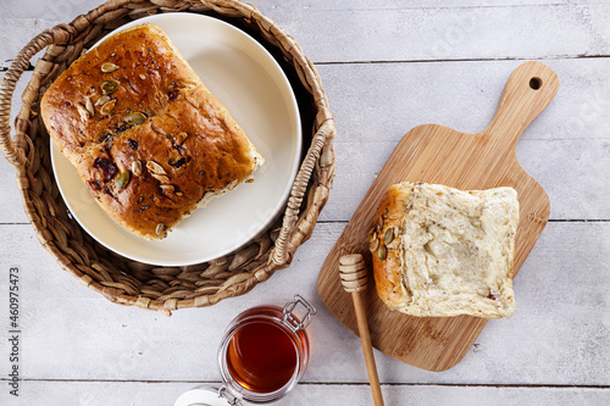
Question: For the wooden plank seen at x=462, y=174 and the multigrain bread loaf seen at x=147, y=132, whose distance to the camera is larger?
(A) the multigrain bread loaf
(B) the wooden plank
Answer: B

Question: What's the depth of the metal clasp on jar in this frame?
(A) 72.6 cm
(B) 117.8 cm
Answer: A

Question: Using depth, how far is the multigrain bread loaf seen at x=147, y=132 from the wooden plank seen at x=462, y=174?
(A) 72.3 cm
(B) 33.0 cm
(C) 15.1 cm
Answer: B

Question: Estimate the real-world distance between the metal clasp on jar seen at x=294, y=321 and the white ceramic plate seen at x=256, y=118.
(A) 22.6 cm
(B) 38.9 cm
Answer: A

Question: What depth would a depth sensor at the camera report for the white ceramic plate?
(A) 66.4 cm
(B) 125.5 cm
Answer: A

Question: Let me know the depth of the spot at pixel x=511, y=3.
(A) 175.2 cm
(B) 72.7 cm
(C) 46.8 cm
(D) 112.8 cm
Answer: B

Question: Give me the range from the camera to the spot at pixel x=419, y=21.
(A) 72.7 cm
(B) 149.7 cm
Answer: A

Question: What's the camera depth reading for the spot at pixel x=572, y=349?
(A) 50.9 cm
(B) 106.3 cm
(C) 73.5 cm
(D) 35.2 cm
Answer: C

